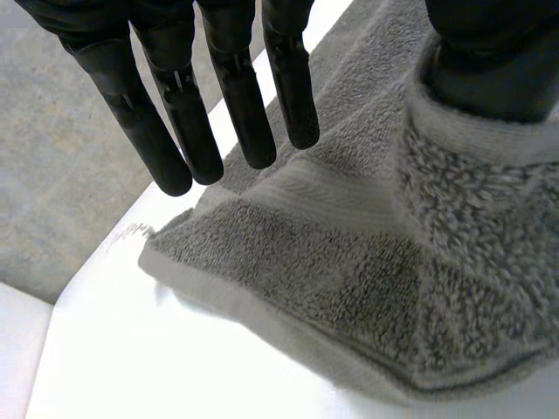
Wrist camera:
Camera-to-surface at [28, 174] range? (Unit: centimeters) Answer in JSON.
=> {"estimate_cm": 57.1}
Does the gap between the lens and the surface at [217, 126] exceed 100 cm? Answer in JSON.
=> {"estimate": false}
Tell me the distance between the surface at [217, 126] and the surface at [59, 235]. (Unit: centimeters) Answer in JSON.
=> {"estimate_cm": 35.0}
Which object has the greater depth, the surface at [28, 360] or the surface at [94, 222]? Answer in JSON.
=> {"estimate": "surface at [94, 222]"}
